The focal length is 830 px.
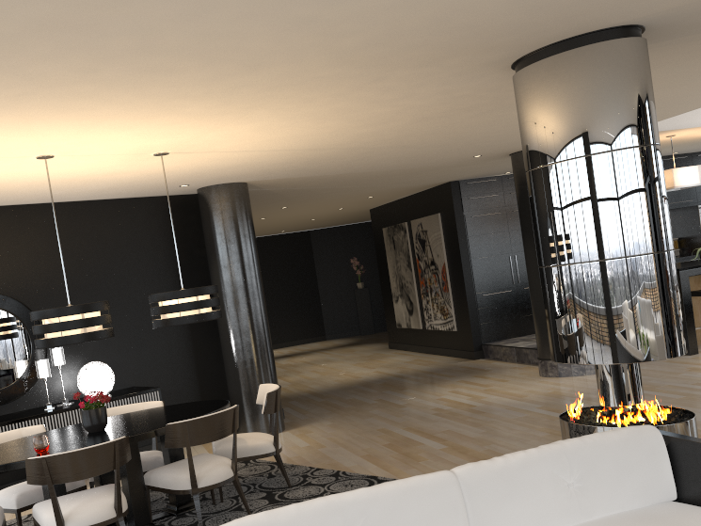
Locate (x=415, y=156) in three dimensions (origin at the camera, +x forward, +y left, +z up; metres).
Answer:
(9.00, -0.70, 1.14)

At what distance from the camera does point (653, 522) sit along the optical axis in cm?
314

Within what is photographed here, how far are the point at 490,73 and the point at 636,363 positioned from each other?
2.01m

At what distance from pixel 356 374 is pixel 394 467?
20.8 ft

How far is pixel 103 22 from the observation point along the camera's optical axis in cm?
330

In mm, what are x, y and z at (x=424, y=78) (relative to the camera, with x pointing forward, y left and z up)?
(5178, -458, 1131)

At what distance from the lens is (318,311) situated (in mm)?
20371

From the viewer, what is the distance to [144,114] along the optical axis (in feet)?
16.5

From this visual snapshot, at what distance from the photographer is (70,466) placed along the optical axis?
4.99 meters

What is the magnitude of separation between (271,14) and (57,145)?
261cm

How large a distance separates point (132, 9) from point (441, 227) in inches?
399

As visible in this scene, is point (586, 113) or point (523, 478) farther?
point (586, 113)

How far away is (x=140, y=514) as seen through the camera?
571 centimetres

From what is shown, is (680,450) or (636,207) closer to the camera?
(680,450)

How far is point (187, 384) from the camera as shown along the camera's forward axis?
9.05m

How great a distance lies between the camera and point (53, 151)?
226 inches

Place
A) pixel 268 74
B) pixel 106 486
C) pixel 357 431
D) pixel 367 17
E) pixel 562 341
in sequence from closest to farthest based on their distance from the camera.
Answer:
pixel 367 17 < pixel 268 74 < pixel 562 341 < pixel 106 486 < pixel 357 431

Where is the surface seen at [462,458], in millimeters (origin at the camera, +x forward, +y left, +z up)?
(6621, -903, -1580)

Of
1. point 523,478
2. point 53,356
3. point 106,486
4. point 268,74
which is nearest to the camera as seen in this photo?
point 523,478

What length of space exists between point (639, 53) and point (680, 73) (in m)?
1.99

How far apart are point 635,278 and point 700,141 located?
862 cm

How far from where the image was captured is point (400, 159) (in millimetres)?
9041

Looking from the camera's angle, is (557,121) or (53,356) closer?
(557,121)
